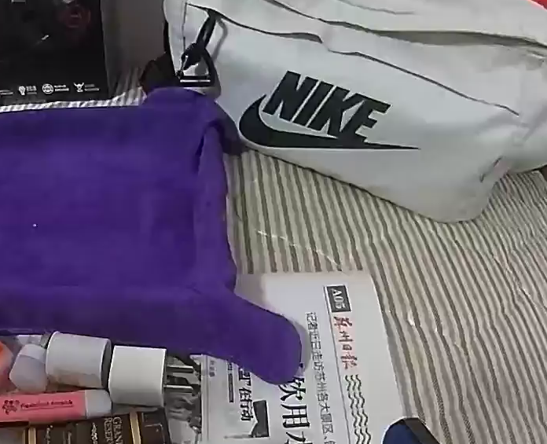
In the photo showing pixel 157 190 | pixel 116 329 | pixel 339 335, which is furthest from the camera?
pixel 157 190

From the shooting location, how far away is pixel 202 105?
39.3 centimetres

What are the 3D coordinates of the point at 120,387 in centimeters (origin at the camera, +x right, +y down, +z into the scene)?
(-7.7, 8.4, 22.8)

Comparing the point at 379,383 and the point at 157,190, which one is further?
the point at 157,190

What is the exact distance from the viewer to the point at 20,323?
24.8 cm

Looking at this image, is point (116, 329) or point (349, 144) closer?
point (116, 329)

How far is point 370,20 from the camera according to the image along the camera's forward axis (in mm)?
355

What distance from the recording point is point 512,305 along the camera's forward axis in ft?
1.113

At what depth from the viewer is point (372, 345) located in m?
0.286

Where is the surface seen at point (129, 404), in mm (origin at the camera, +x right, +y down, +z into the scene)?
(-75, 97, 235)

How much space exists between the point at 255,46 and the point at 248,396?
0.256 m

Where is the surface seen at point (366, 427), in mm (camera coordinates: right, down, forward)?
(55, 111, 248)

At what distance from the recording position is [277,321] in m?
0.263

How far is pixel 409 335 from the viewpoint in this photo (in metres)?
0.302

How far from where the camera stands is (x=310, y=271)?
33.2cm

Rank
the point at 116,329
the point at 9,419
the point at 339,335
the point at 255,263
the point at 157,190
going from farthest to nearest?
the point at 157,190, the point at 255,263, the point at 339,335, the point at 116,329, the point at 9,419

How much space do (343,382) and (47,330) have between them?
0.176m

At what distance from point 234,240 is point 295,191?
79mm

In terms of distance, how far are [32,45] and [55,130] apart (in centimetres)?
11.3

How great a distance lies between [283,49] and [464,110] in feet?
0.466

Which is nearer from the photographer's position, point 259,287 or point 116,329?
point 116,329

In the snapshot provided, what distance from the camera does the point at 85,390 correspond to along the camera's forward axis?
231mm

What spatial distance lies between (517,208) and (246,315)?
32.0 cm
